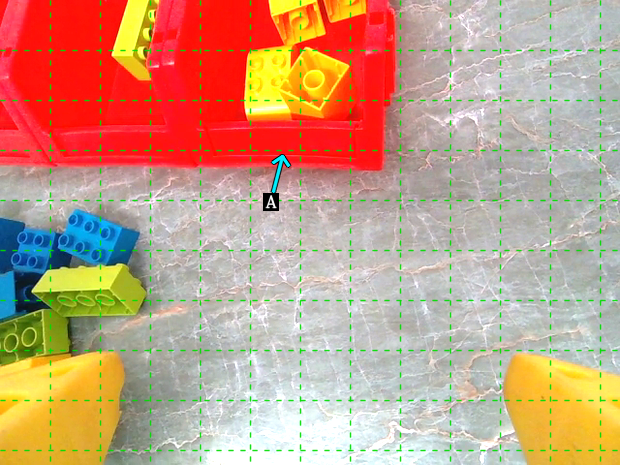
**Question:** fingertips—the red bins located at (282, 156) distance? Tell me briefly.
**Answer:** The red bins located at (282, 156) is located 0.159 m from the end effector's fingertips.

